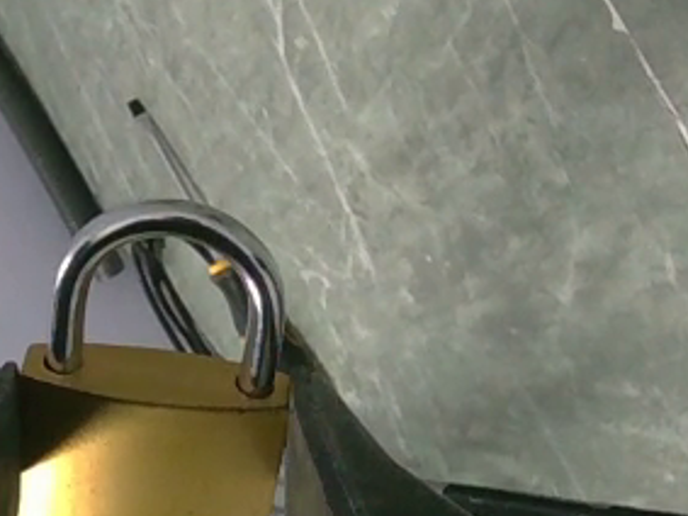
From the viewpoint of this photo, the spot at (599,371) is 38.6 centimeters away.
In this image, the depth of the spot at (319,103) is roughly 42.5 centimeters.
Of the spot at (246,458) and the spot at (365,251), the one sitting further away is the spot at (365,251).
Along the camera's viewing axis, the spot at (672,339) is 34.7 centimeters out.
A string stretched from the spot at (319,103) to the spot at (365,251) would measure 7.5 centimeters.
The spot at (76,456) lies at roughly 13.9 centimeters from the camera.
